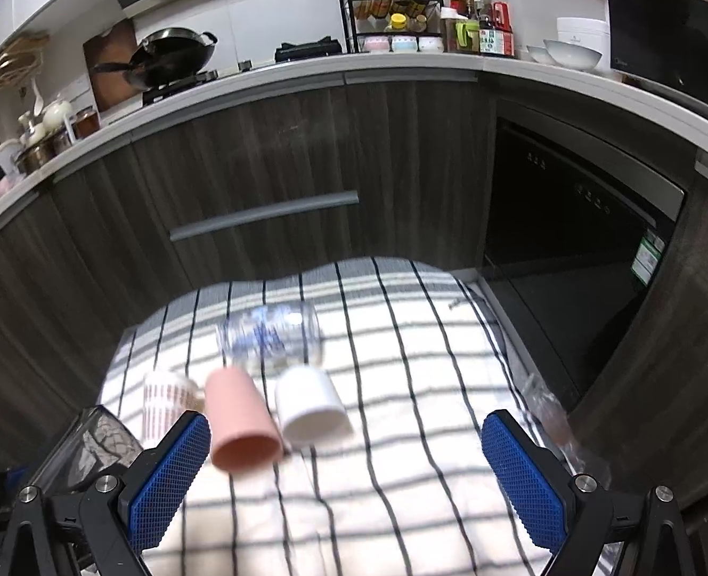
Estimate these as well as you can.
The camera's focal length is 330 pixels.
the grey handle at x=263, y=214 vs the cloth at x=393, y=486 nearer: The cloth
range to the countertop at x=393, y=64: 26.4 in
farther from camera (point x=147, y=215 vs point x=545, y=119): Point x=147, y=215
measured distance the countertop at x=393, y=64 to the cloth at x=393, y=486: 33.3 in
estimated depth of point x=124, y=166: 28.5 in
